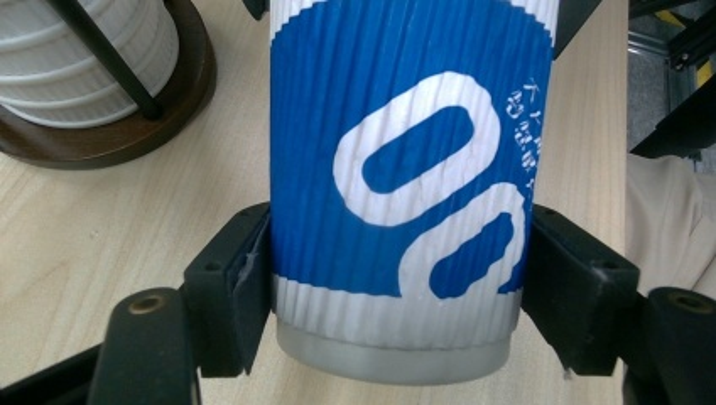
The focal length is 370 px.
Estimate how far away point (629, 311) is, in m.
0.062
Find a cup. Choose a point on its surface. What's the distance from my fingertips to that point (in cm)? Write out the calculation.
Where the fingertips would meet: pixel (389, 226), depth ≈ 11.4 cm
Cup: pixel (397, 169), depth ≈ 6.0 cm
Ahead = object depth - fingertip depth = 6.0 - 11.4 = -5.4 cm
Right of the fingertips ≈ -0.3 cm
Down from the fingertips ≈ -1.3 cm
Straight-line distance = √(ahead² + right² + down²) = √((-5.4)² + (-0.3)² + (-1.3)²) = 5.6 cm
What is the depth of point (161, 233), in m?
0.154
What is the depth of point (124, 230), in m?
0.153
